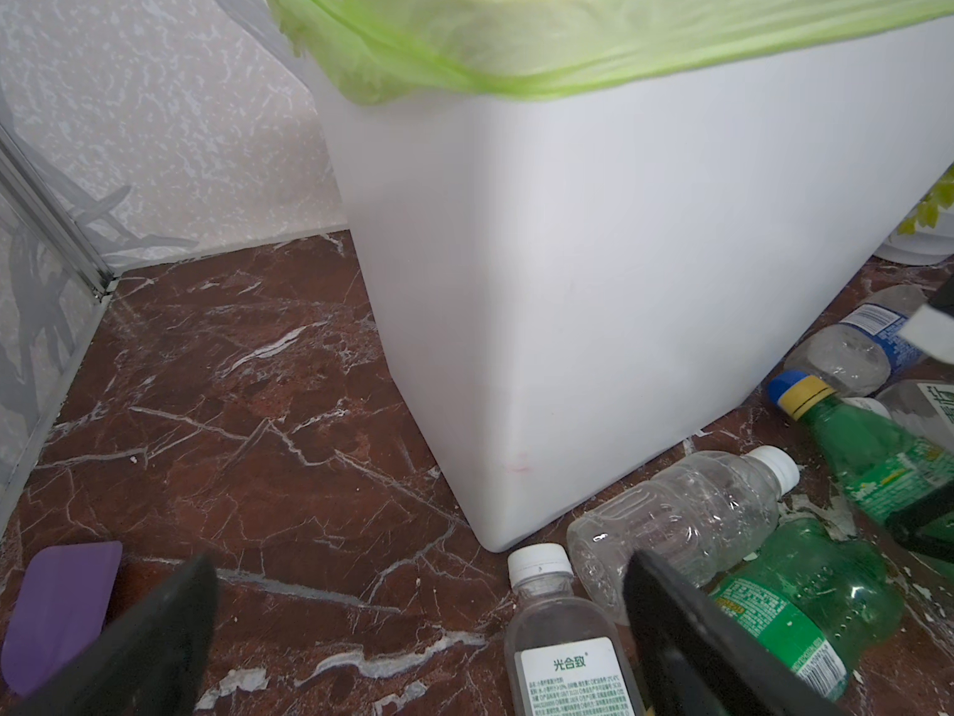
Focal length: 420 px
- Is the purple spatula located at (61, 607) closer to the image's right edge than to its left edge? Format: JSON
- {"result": "no"}
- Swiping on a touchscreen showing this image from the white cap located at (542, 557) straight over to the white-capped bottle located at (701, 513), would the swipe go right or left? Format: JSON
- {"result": "right"}
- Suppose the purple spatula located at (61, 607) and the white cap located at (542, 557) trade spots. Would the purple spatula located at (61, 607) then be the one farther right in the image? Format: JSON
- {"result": "yes"}
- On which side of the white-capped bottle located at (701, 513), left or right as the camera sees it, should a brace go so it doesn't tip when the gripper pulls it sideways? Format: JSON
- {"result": "left"}
